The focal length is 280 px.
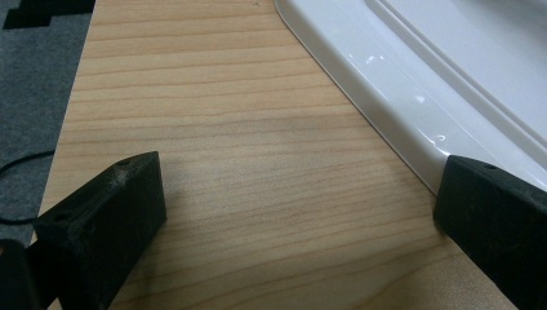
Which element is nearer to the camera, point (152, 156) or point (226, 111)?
point (152, 156)

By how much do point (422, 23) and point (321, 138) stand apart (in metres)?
0.08

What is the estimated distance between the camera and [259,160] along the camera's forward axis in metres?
0.11

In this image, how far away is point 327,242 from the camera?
3.69 inches

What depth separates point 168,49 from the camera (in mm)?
129

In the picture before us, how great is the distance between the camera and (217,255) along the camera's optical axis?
92 mm

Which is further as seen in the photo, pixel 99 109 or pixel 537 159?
pixel 99 109

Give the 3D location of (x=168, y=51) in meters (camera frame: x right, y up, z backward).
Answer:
(-0.049, 0.048, -0.129)

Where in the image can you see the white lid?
[413,122]

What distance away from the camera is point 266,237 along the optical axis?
0.09 m

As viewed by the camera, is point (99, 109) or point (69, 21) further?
point (69, 21)

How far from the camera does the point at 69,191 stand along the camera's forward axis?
0.10 metres

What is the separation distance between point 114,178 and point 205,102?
5.7cm

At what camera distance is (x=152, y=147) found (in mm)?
109

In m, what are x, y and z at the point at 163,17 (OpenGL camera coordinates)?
(-0.055, 0.068, -0.138)

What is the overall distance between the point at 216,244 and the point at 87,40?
11.5cm

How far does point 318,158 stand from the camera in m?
0.11

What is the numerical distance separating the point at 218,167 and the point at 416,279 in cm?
7.7
